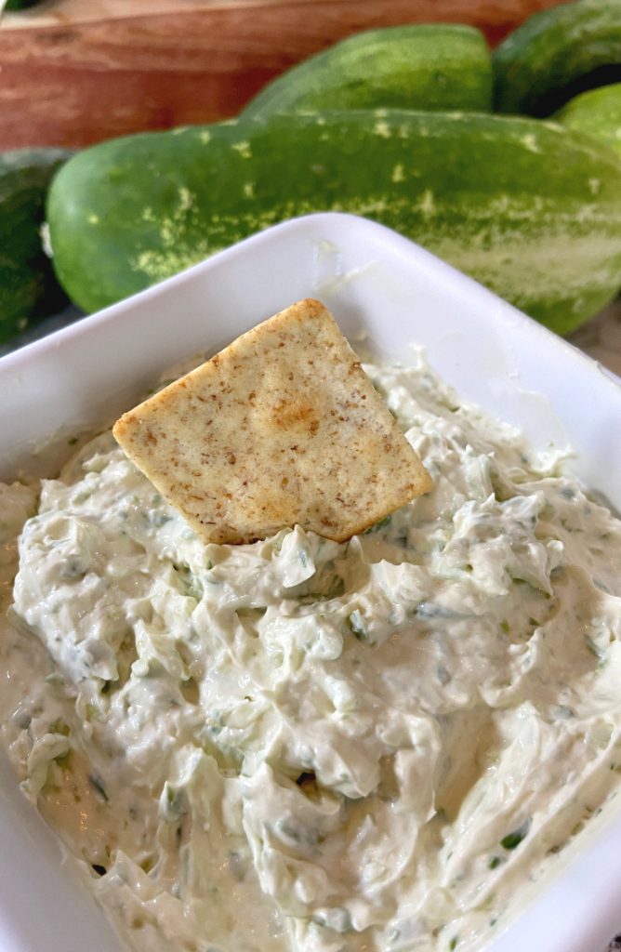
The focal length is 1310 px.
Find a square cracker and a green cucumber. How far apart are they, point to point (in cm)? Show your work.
Square cracker: pixel (276, 436), depth ≈ 24.2 cm
Green cucumber: pixel (387, 73), depth ≈ 34.5 cm
Difference across the image ≈ 10.2 cm
Depth difference = 34.5 − 24.2 = 10.3 cm
Total distance = √(difference across the image² + depth difference²) = √(10.2² + 10.3²) = 14.5 cm
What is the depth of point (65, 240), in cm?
31.1
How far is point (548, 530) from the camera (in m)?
0.242
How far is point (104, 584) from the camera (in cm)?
23.8
